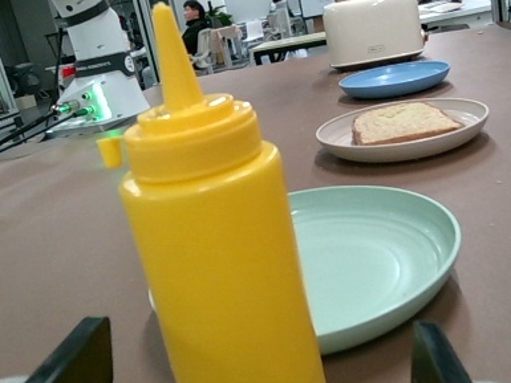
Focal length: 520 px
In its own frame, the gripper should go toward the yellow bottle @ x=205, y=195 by 1.4 cm to the left and 5.1 cm up.
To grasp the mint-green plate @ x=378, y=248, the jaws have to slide right.
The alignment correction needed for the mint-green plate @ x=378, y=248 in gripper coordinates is 6.6 cm to the right and 3.3 cm down.
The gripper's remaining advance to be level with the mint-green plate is 18.8 cm.
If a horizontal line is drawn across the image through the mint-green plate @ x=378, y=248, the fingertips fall below it.
